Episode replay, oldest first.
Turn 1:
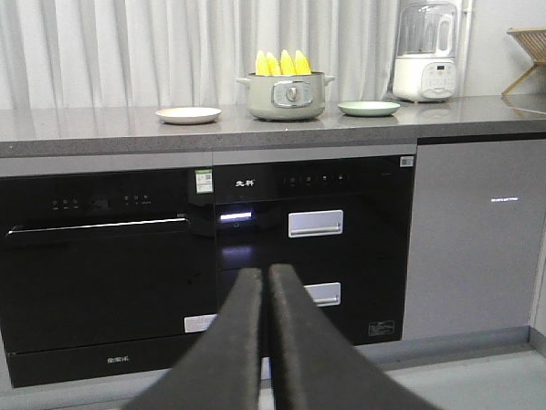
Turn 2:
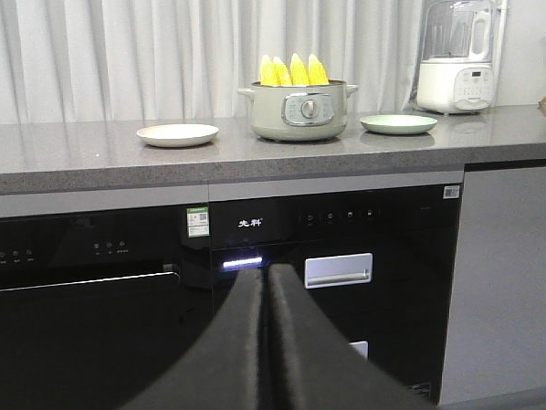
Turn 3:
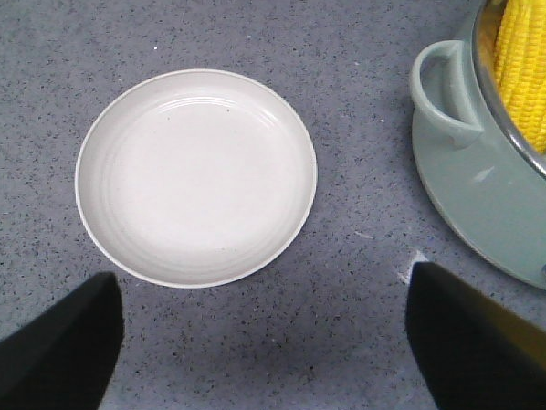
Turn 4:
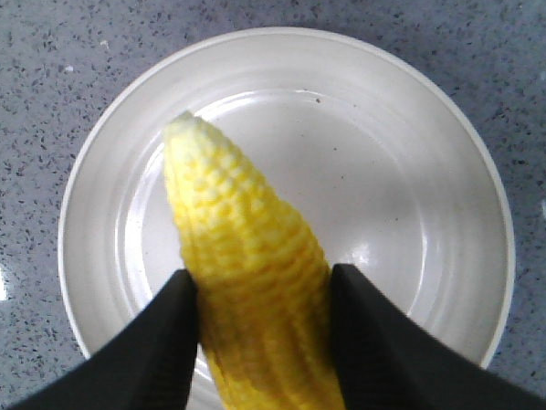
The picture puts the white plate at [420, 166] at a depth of 0.20 meters.
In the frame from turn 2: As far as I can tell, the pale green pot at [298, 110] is 1.01 meters from the camera.
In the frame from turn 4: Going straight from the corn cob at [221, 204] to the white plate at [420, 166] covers 0.12 meters.
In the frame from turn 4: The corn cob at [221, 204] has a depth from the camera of 0.11 meters.
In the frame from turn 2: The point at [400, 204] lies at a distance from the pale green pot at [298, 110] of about 0.31 meters.
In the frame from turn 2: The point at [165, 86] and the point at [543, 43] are 1.40 meters apart.
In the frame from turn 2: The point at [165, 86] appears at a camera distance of 1.44 meters.
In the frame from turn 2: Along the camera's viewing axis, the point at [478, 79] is 1.47 meters out.
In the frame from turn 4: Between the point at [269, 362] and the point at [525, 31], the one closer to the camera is the point at [269, 362].
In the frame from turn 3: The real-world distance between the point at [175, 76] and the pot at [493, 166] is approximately 0.27 meters.
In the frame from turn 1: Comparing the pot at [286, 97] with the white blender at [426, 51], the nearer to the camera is the pot.
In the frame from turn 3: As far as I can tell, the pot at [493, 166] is 0.29 meters from the camera.
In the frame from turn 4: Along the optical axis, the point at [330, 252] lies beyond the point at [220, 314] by 0.10 meters.
